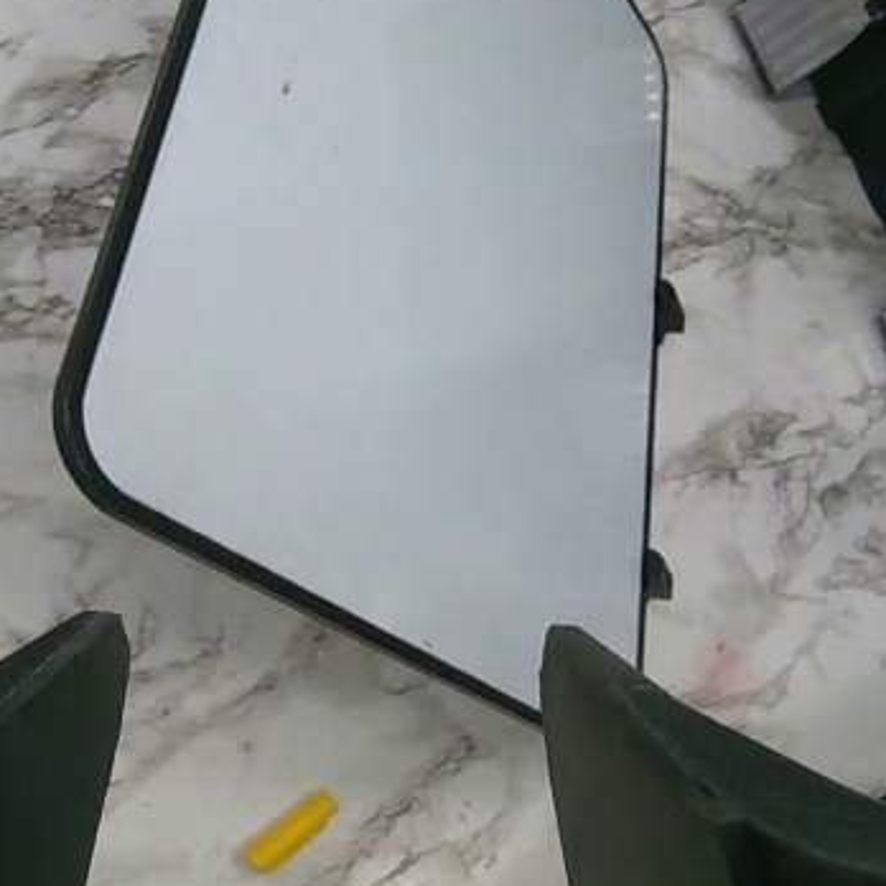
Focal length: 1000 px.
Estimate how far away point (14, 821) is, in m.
0.103
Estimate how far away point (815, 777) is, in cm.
9.2
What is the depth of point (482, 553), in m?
0.357
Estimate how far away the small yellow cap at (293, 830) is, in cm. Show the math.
True span ≈ 4.0 cm
Opposite edges: (253, 864), (331, 799)
Apparent span = sqrt((331 - 253)^2 + (864 - 799)^2) = 102 px
Depth = focal length * true span / apparent span = 1000 * 4.0 / 102 = 39.2 cm
